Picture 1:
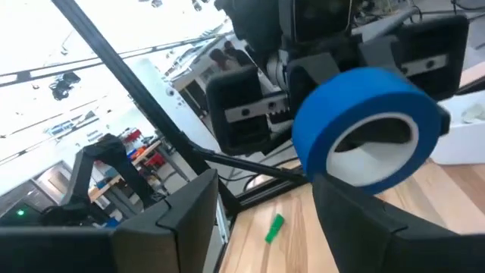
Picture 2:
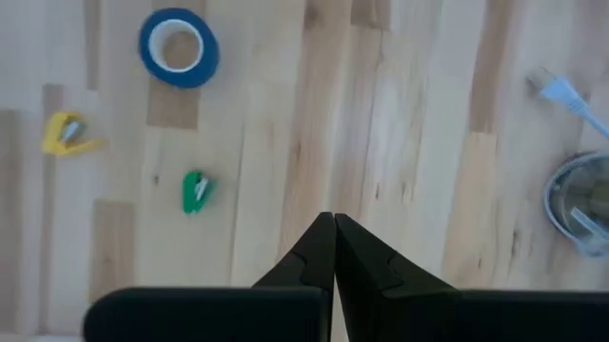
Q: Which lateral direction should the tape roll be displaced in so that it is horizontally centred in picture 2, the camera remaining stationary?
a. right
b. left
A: a. right
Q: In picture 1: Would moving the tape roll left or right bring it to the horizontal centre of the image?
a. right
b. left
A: b. left
